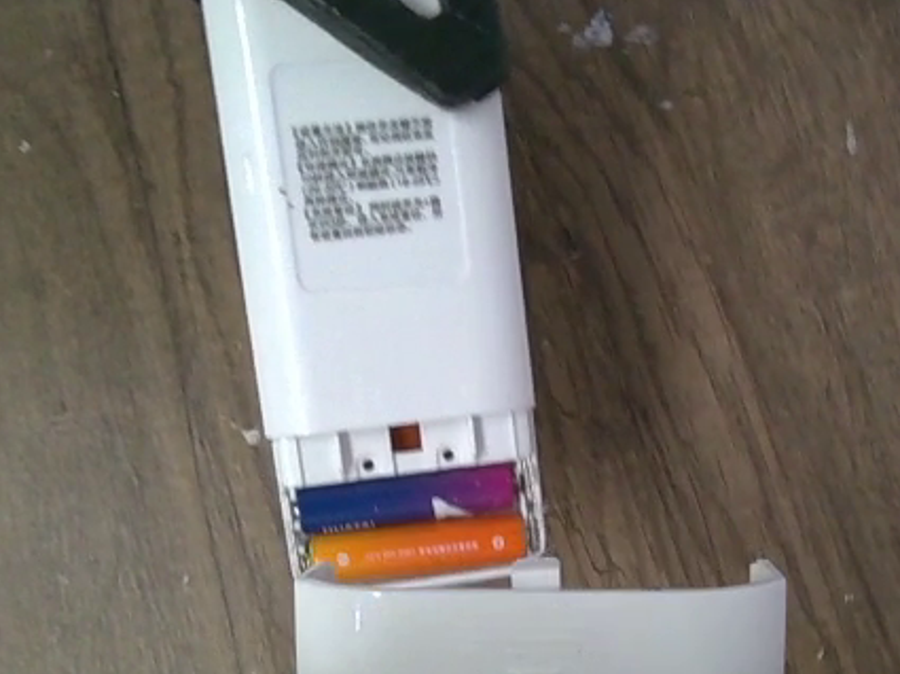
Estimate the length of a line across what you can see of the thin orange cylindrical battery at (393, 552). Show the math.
Physical size ≈ 4.2 cm
Edges: (313, 562), (526, 537)
Size in pixels = √((526 − 313)² + (562 − 537)²) = 214 px
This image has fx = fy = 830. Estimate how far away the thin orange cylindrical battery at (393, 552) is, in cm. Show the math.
Distance from the camera = focal length × physical size / size in pixels = 830 × 4.2 / 214 = 16.3 cm
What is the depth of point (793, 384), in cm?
24.5
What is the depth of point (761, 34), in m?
0.263
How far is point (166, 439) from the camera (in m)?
0.230
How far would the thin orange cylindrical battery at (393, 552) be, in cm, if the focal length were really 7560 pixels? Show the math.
Distance from the camera = focal length × physical size / size in pixels = 7560 × 4.2 / 214 = 148.4 cm
